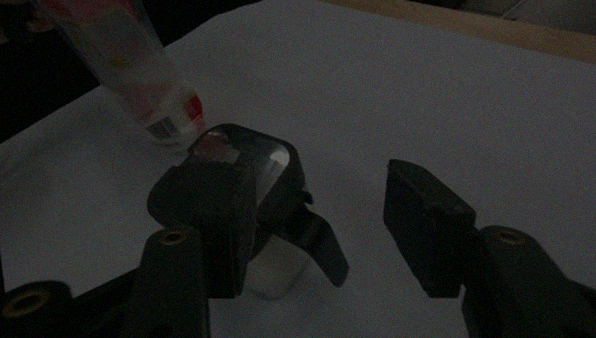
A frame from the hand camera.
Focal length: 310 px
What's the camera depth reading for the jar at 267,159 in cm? 17.3
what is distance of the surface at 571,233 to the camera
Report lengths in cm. 18.9
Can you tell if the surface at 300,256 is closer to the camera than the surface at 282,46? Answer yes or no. yes
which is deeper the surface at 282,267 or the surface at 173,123 surface at 173,123
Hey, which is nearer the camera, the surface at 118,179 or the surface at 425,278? surface at 425,278
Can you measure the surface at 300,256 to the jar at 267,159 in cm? 7.8
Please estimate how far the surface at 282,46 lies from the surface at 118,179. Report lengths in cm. 26.2
